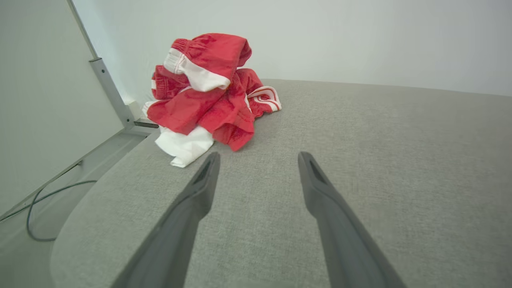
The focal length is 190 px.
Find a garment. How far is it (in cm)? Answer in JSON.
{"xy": [214, 96], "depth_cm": 25.8}
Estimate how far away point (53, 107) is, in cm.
60.1
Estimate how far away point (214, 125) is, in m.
0.253
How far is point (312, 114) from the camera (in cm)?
31.7
